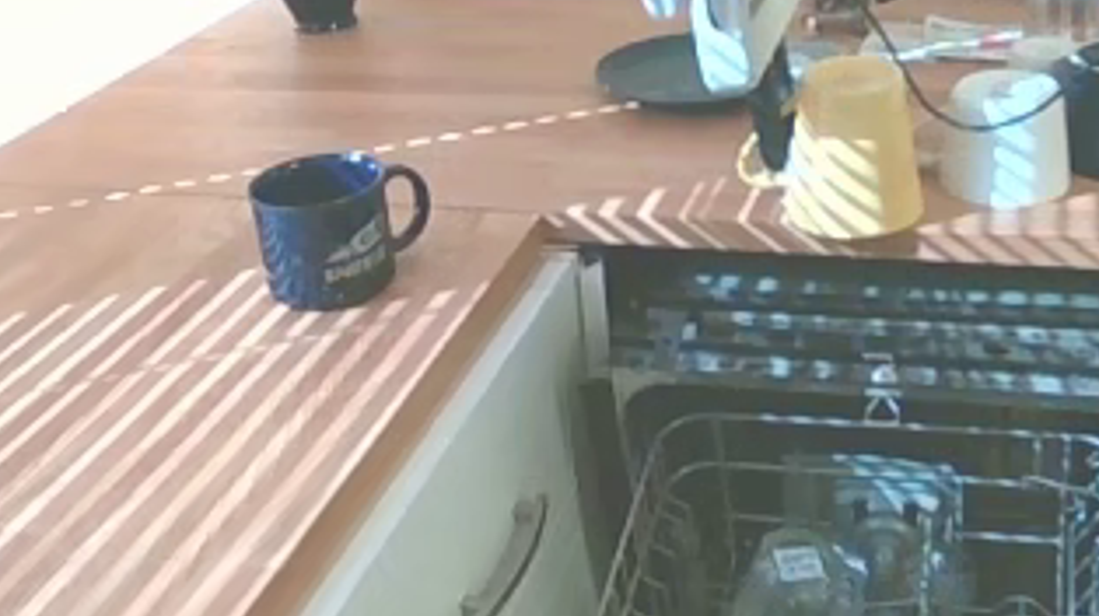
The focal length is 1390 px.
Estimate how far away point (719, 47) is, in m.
0.966
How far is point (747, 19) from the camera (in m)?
0.977
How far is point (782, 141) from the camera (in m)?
1.085
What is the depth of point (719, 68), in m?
0.973
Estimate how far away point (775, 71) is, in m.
1.056
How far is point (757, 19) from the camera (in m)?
1.001
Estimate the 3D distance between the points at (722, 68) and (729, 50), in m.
0.014
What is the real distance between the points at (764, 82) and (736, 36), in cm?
10.2
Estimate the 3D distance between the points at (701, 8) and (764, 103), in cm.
13.2
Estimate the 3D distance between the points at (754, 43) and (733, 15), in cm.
3.9
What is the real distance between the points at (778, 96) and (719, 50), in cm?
10.9
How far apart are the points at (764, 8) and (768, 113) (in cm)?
9.2
